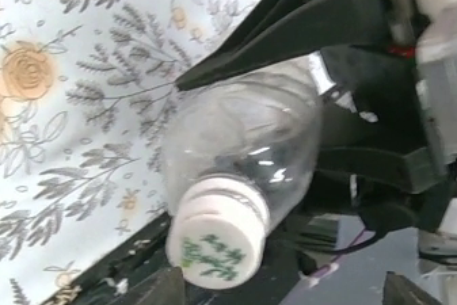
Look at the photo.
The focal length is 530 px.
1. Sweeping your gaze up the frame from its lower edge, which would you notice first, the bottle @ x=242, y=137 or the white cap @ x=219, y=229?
The white cap.
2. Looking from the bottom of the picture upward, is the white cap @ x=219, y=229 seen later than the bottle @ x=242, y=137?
No.
